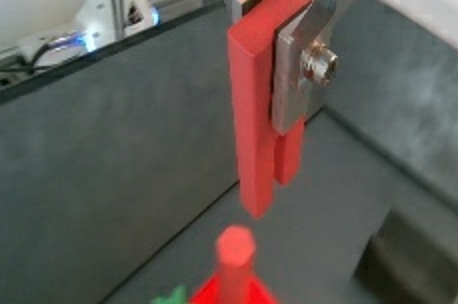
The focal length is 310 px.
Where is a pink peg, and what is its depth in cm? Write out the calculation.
Location: (237, 279)
Endpoints: (219, 279), (251, 279)
Apparent size = 251 - 219 = 32 px
Real size ~ 3.0 cm
Depth = focal length * real size / apparent size = 310 * 3.0 / 32 = 29.1 cm
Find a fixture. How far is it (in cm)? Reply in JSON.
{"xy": [415, 273], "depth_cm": 45.4}
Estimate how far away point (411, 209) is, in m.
0.534
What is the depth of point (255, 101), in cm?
12.5
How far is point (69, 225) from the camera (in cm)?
37.4
